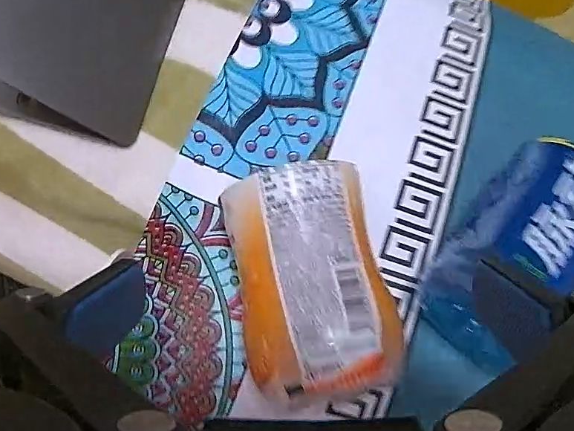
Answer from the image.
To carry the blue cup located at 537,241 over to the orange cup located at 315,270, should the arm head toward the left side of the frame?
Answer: yes
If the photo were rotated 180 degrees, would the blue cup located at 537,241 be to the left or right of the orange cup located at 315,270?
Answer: left
